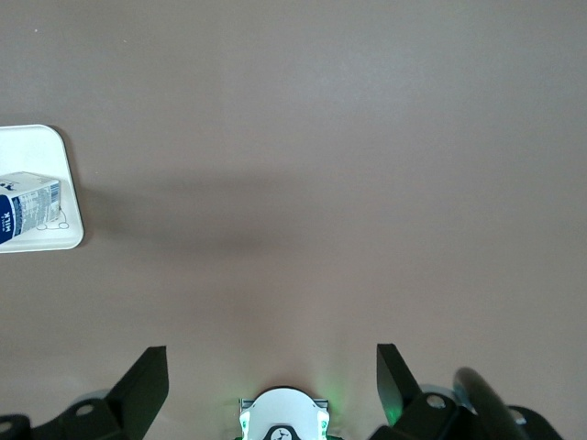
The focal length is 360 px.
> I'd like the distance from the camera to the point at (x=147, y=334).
Around 697 mm.
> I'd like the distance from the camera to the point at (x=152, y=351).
Around 141 mm.
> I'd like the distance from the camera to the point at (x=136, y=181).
Around 614 mm.
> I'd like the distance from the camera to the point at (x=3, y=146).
Around 593 mm.
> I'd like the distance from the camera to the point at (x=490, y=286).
Around 667 mm.
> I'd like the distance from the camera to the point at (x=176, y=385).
Around 730 mm.
